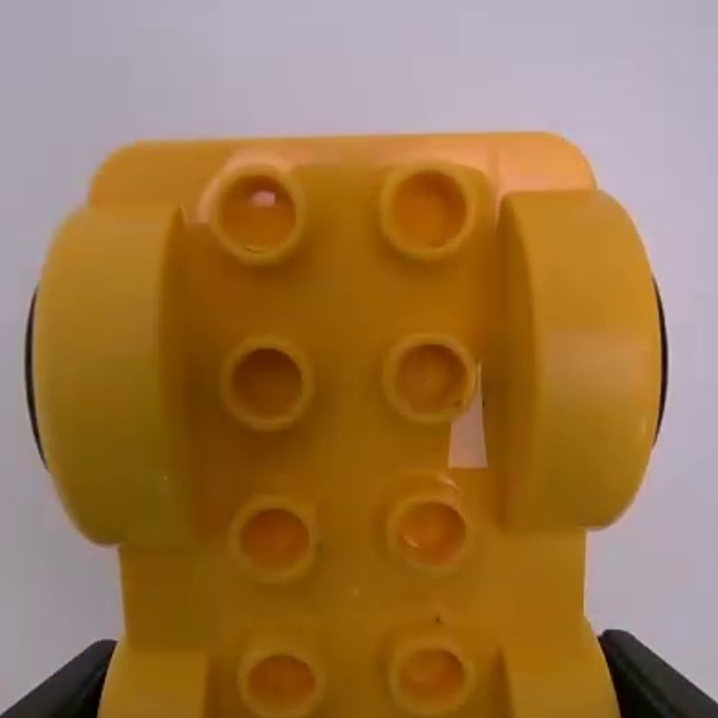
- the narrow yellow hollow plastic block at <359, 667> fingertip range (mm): 17
